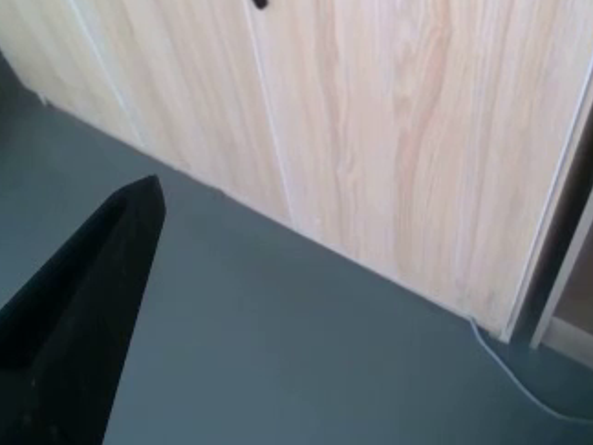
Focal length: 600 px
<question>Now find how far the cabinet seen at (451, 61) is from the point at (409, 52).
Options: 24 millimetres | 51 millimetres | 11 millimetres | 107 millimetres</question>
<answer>51 millimetres</answer>
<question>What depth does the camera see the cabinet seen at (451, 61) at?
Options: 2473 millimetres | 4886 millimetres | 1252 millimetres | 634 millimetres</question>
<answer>634 millimetres</answer>
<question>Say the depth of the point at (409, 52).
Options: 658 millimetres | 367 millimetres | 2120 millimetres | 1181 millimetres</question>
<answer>658 millimetres</answer>
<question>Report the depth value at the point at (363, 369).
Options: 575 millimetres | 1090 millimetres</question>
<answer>1090 millimetres</answer>
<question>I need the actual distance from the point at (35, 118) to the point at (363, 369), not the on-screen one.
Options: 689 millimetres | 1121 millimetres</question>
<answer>1121 millimetres</answer>
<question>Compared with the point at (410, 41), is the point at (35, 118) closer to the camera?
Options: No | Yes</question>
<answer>No</answer>
